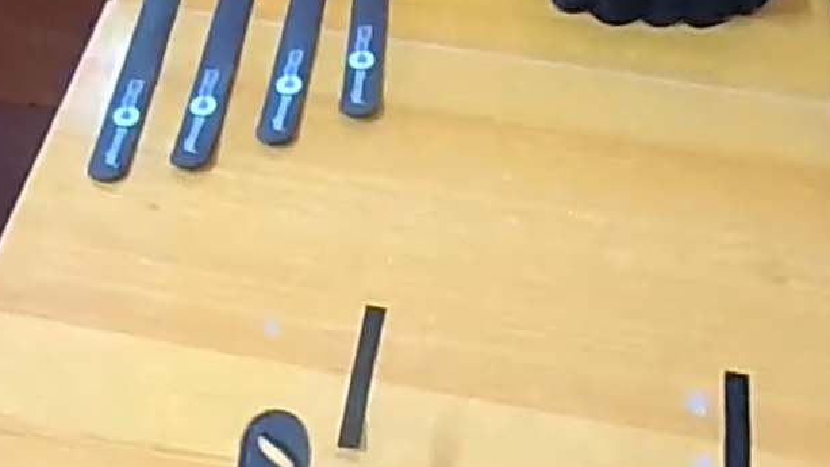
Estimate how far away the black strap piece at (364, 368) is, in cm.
42.8
